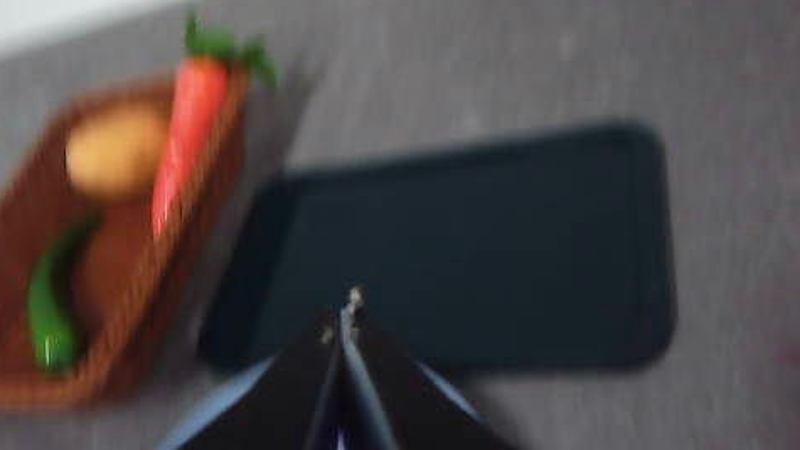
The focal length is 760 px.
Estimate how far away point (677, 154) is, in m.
0.413
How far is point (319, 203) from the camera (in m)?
0.508
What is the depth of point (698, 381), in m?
0.329
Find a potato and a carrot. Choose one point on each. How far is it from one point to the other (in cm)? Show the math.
Potato: pixel (117, 147), depth ≈ 54.7 cm
Carrot: pixel (202, 76), depth ≈ 54.7 cm
Offset across the image ≈ 8.0 cm
Depth offset = 54.7 - 54.7 = 0.0 cm
Distance = sqrt(offset across the image^2 + depth offset^2) = sqrt(8.0^2 + 0.0^2) = 8.0 cm
